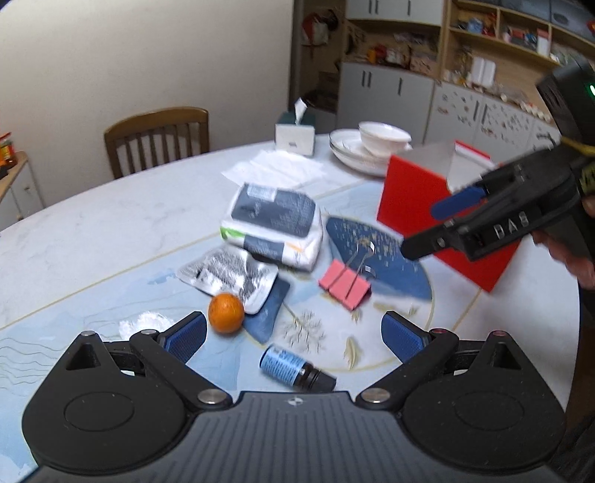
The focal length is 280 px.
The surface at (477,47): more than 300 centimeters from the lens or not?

No

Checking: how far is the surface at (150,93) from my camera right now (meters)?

0.911 meters

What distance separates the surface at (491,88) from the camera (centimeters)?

144.2 centimeters

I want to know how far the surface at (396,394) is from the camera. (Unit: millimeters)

60 millimeters

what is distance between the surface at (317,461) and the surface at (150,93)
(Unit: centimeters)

125.7 centimeters

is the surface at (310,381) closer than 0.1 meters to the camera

No

